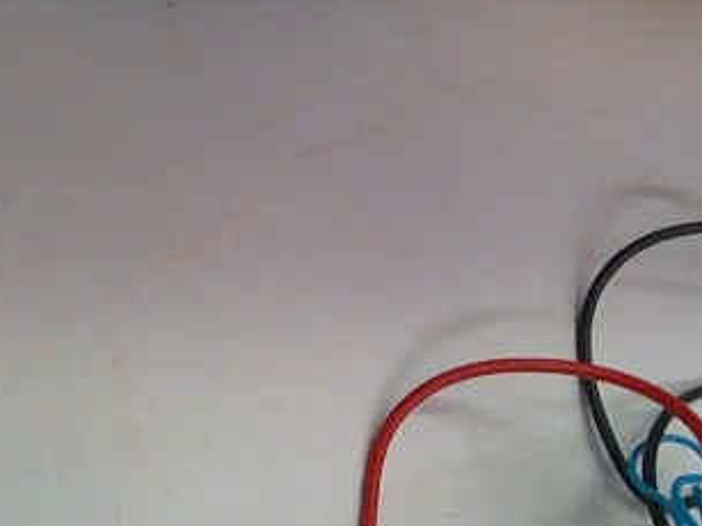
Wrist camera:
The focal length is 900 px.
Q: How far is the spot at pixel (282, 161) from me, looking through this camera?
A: Approximately 20.1 cm.
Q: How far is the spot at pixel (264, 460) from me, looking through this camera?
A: Approximately 18.7 cm.
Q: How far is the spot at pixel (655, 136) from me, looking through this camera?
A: Approximately 27.5 cm.
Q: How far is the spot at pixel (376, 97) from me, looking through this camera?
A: Approximately 21.9 cm.
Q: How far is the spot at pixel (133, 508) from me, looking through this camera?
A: Approximately 17.0 cm.
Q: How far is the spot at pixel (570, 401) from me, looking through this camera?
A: Approximately 23.7 cm.
